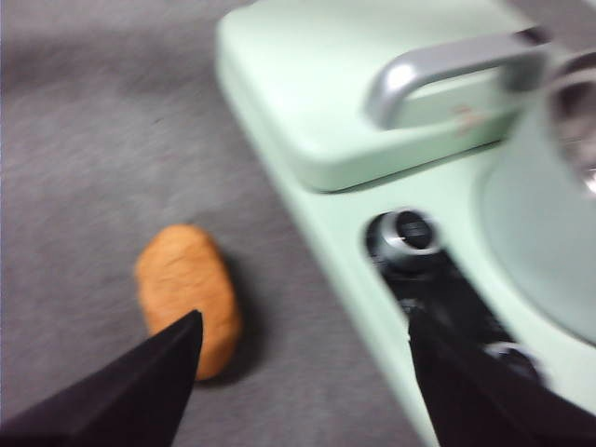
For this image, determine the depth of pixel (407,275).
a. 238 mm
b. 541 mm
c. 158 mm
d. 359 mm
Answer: a
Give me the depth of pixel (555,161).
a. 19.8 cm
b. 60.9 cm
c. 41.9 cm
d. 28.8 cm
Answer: a
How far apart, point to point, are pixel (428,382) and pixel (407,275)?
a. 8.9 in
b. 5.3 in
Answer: b
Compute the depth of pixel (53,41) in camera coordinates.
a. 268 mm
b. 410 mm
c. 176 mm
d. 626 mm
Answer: b
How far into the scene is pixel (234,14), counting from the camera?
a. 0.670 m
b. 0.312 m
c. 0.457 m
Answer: b
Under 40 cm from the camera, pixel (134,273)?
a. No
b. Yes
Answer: b
